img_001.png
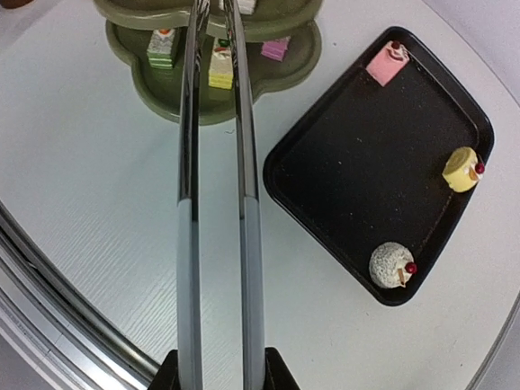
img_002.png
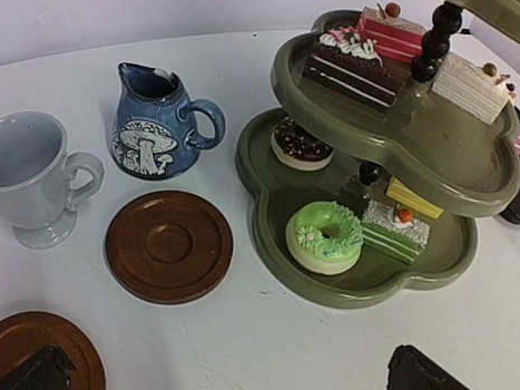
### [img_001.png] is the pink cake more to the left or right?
right

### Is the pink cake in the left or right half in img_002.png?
right

